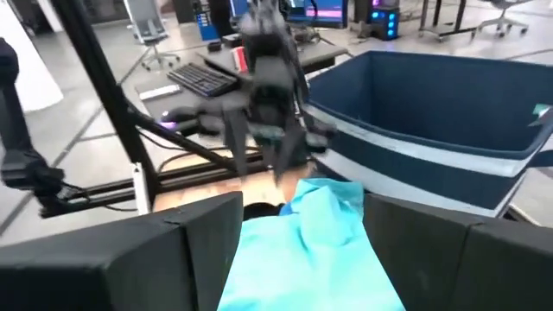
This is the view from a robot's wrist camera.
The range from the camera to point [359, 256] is 14.9 inches.
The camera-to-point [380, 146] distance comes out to 16.9 inches.
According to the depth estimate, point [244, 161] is 13.5 inches from the camera.
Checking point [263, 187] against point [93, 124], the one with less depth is point [263, 187].
